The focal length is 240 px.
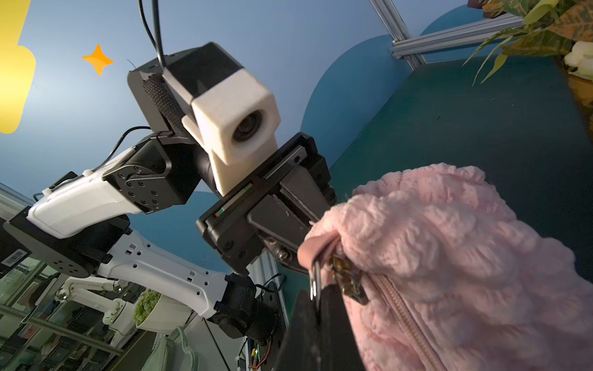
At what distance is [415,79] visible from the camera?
0.712 m

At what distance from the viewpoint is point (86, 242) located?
1.225 feet

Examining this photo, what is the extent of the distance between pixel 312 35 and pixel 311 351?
2.514 ft

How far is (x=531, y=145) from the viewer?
1.171ft

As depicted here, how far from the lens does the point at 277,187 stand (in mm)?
169

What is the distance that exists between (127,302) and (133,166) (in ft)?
4.344

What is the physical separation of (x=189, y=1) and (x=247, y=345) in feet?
2.559

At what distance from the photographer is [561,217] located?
28.7 cm

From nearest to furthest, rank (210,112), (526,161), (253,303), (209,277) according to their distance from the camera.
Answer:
(210,112)
(526,161)
(209,277)
(253,303)

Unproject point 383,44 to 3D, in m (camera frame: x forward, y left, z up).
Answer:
(0.732, -0.281, 0.422)

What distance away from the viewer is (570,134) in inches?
12.80

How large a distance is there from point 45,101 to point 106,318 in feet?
3.395

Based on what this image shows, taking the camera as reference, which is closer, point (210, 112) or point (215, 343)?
point (210, 112)

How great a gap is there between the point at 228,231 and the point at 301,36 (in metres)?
0.678

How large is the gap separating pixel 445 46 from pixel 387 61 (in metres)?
0.197

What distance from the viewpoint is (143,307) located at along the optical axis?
0.864m

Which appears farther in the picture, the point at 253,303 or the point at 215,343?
the point at 215,343

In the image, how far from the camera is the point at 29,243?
34.2cm

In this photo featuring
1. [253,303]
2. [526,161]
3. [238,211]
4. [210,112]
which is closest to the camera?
[210,112]

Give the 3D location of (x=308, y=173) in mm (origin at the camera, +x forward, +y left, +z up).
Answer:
(172, -9, 9)

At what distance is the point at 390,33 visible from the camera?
0.727 m

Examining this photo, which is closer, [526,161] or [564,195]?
[564,195]

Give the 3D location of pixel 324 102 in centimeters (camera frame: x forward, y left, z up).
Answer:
(74.6, -9.1, 24.8)
